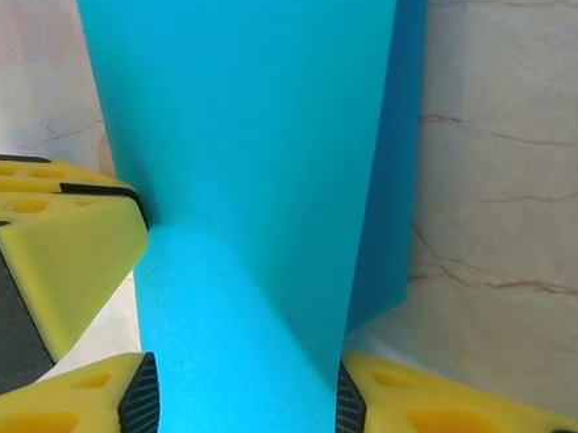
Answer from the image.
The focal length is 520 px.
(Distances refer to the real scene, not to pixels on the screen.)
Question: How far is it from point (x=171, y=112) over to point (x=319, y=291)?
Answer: 5.4cm

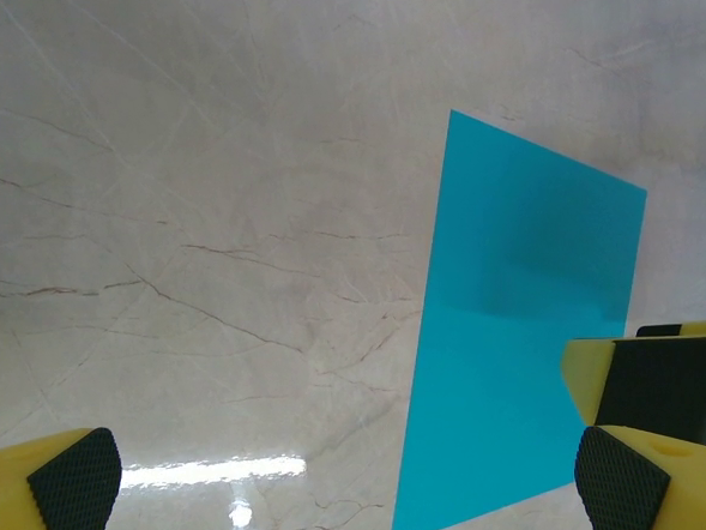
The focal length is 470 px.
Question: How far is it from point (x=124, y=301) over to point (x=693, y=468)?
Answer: 13.0cm

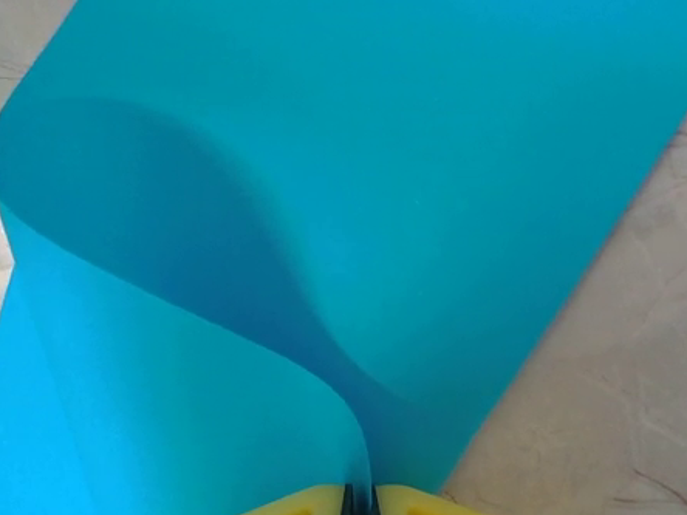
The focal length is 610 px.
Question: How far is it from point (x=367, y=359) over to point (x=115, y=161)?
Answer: 5.8cm

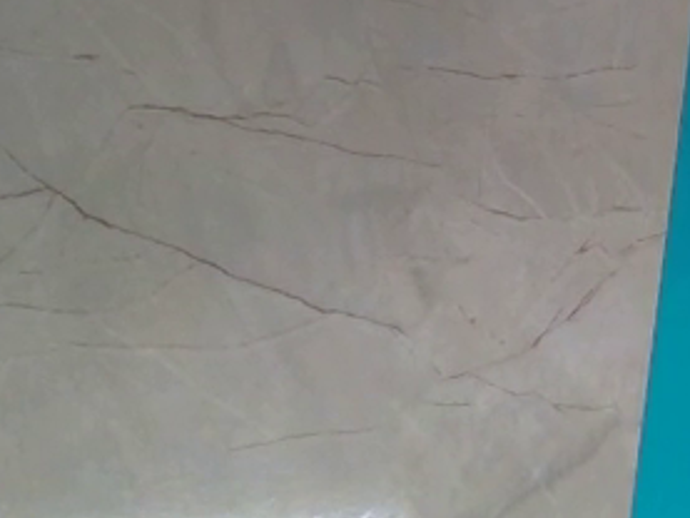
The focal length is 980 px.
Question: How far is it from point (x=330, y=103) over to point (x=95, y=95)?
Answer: 3.4cm

